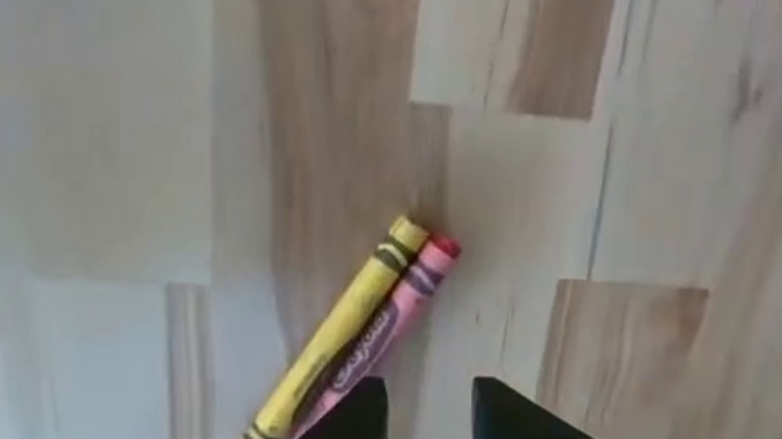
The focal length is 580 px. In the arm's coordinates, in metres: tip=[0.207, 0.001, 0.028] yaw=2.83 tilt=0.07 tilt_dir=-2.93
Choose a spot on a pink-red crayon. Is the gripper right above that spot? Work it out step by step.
Pink-red crayon: pixel (415, 293)
Spot straight below the gripper: (411, 331)
Offset right in the image ≈ 0.001 m
Offset up in the image ≈ 0.011 m
Image right, in the arm's axes = (cos(yaw), sin(yaw)) = (cos(2.83), sin(2.83)) = (-0.952, 0.307)
Image up, in the arm's axes = (-sin(yaw), cos(yaw)) = (-0.307, -0.952)
Move = offset right × image right + offset up × image up = 0.001 × (-0.952, 0.307) + 0.011 × (-0.307, -0.952) = (-0.004, -0.010) m
Target = tip + move = (0.207, 0.001) + (-0.004, -0.010) = (0.203, -0.009) m
Distance to move = √((-0.004)² + (-0.010)²) = 0.011 m
Lined up (within 0.02 m)? 0.011 < 0.02, so yes
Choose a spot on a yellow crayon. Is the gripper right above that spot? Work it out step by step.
Yellow crayon: pixel (331, 343)
Spot straight below the gripper: (411, 331)
Offset right in the image ≈ -0.021 m
Offset up in the image ≈ -0.001 m
Image right, in the arm's axes = (cos(yaw), sin(yaw)) = (cos(2.83), sin(2.83)) = (-0.952, 0.307)
Image up, in the arm's axes = (-sin(yaw), cos(yaw)) = (-0.307, -0.952)
Move = offset right × image right + offset up × image up = -0.021 × (-0.952, 0.307) + (-0.001) × (-0.307, -0.952) = (0.020, -0.005) m
Target = tip + move = (0.207, 0.001) + (0.020, -0.005) = (0.227, -0.004) m
Distance to move = √(0.020² + (-0.005)²) = 0.021 m
Lined up (within 0.02 m)? 0.021 ≥ 0.02, so no
